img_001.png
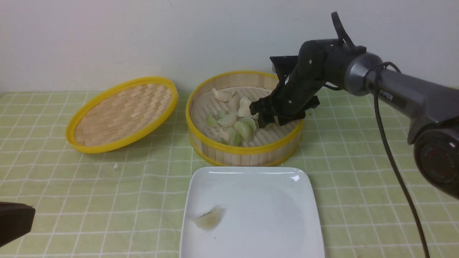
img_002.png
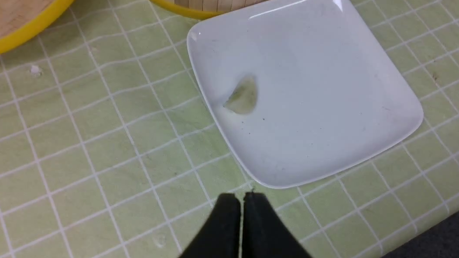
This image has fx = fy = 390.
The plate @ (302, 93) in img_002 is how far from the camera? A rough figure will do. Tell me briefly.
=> The camera is 0.48 meters from the plate @ (302, 93) in img_002.
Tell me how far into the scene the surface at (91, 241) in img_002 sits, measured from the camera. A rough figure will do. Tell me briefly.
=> I'd estimate 0.40 meters.
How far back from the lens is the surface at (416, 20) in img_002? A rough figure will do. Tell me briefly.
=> About 0.55 meters from the camera.
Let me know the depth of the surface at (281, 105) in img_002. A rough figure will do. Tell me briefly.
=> I'd say 0.47 meters.
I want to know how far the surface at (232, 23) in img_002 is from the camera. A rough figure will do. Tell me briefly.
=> It's about 0.50 meters away.
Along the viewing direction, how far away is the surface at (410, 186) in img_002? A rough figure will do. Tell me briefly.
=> Estimated at 0.45 meters.
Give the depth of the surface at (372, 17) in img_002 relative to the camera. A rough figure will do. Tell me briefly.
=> 0.54 meters or so.
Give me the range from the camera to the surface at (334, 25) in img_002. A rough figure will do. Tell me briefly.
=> About 0.52 meters from the camera.
